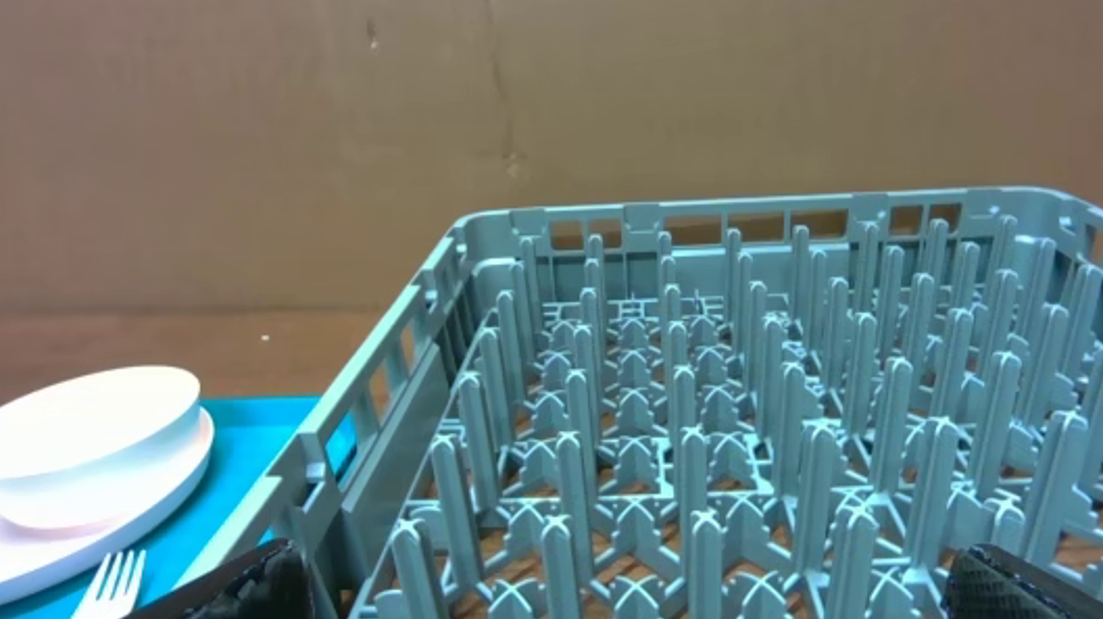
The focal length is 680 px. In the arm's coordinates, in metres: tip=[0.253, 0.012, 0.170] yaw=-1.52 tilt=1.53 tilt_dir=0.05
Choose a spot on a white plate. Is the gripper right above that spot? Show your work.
White plate: pixel (71, 459)
Where the gripper would land: below the image
Error right in the image ~ -0.314 m
Error up in the image ~ 0.227 m
Image right, in the arm's axes = (cos(yaw), sin(yaw)) = (cos(-1.52), sin(-1.52)) = (0.051, -0.999)
Image up, in the arm's axes = (-sin(yaw), cos(yaw)) = (0.999, 0.051)
Move = error right * image right + error up * image up = -0.314 * (0.051, -0.999) + 0.227 * (0.999, 0.051) = (0.211, 0.325) m
Goal = tip + move = (0.253, 0.012) + (0.211, 0.325) = (0.464, 0.337) m
Length of the move = sqrt(0.211**2 + 0.325**2) = 0.387 m
Lined up (within 0.02 m)? 0.387 >= 0.02, so no
